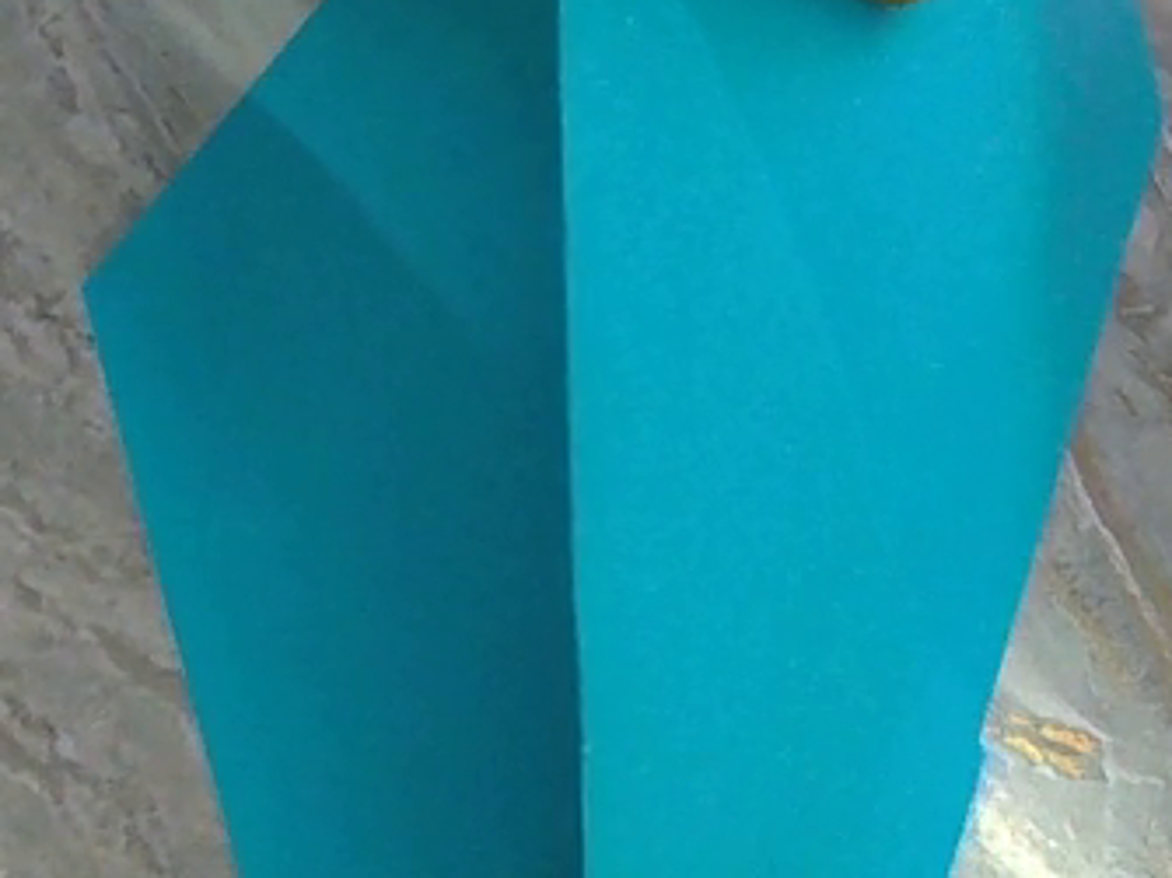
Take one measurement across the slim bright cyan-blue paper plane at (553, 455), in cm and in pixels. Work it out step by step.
Physical size ~ 9.5 cm
Edges: (98, 327), (1020, 587)
Apparent size = sqrt((1020 - 98)**2 + (587 - 327)**2) = 958 px
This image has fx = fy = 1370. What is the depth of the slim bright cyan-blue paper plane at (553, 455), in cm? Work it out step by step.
Distance = focal length * physical size / apparent size = 1370 * 9.5 / 958 = 13.6 cm
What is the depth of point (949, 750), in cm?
13.3
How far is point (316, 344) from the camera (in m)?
0.131
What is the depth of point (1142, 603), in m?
0.155
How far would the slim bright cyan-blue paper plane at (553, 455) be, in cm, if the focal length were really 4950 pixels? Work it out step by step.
Distance = focal length * physical size / apparent size = 4950 * 9.5 / 958 = 49.1 cm
